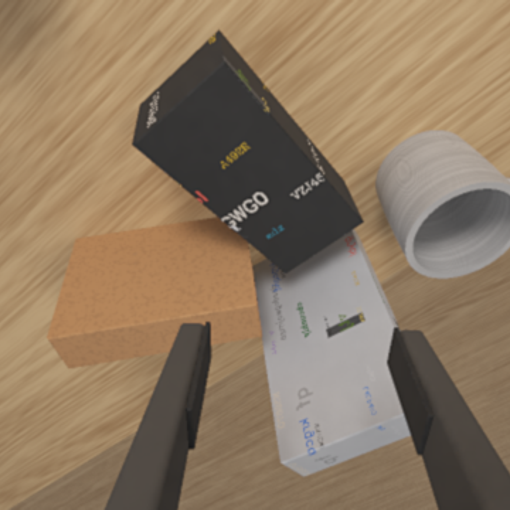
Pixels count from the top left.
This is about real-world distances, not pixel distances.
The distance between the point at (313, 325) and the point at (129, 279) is 11.6 cm.
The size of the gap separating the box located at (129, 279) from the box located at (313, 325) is 2.0 cm.
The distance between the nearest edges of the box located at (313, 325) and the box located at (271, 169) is 2.0 cm.
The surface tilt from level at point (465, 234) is 88 deg.
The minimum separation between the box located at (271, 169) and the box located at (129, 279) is 0.7 cm.
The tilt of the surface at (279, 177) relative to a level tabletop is 0 deg.
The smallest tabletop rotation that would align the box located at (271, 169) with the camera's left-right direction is 50 deg.
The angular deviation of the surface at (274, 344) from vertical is 0 deg.
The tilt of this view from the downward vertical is 42 deg.
